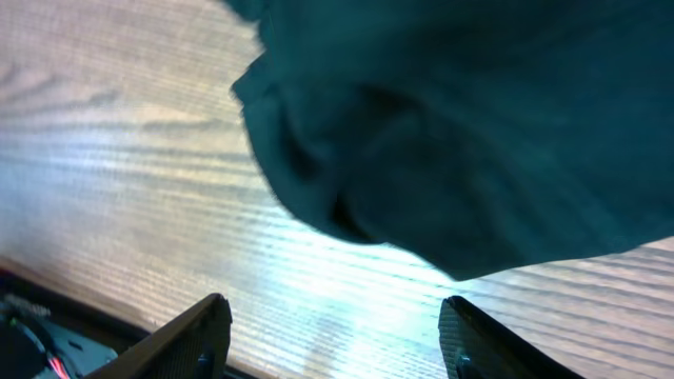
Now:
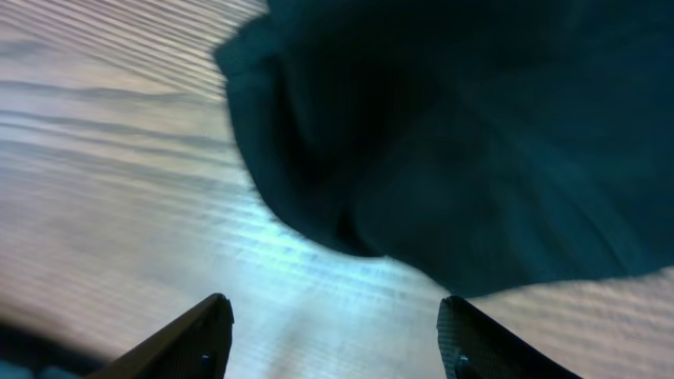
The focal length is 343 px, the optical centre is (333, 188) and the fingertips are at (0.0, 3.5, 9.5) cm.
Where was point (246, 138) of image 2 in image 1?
[262, 149]
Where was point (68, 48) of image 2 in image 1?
[133, 93]
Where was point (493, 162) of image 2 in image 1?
[470, 156]
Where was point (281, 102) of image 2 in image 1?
[284, 120]
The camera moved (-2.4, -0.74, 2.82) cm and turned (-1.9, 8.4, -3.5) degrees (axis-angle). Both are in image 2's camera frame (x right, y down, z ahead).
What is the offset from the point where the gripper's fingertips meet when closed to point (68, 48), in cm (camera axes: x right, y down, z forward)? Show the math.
Match in image 1: (133, 93)
Lens distortion: small
Corrected for the turn = (133, 93) rotated by (1.9, -8.4, 3.5) degrees = (64, 55)
Shift in y = 55 - 48 = 7 px, too small to triangulate
Estimated depth ~ 15.7 cm
Right of the camera ~ -12.3 cm
Down from the camera ~ -6.5 cm
Offset = (right, down, depth) - fingertips = (-12.3, -6.5, 15.7) - (0.0, 3.5, 9.5) = (-12.3, -10.0, 6.2) cm
Would the fingertips close on that exact spot? no
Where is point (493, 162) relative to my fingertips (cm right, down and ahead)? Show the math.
Match in image 1: (470, 156)
Lens distortion: small
Corrected for the turn = (470, 156) rotated by (1.9, -8.4, 3.5) degrees = (417, 153)
Shift in x = 417 - 493 = -76 px
Pixels from centre = 417 - 333 = 84 px
Depth = (focal length * move right - pixels from centre * move ahead) / shift = (343 * (-2.4) - 84 * 2.82) / (-76) = (-823.2 - 236.88) / (-76) = -1060.08 / (-76) = 13.9 cm
Right of the camera = (x - centre x) * depth / focal length = (493 - 333) * 13.9 / 343 = 6.5 cm
Down from the camera = (y - centre y) * depth / focal length = (162 - 188) * 13.9 / 343 = -1.1 cm
Offset = (right, down, depth) - fingertips = (6.5, -1.1, 13.9) - (0.0, 3.5, 9.5) = (6.5, -4.6, 4.4) cm
Would the fingertips close on that exact spot? no
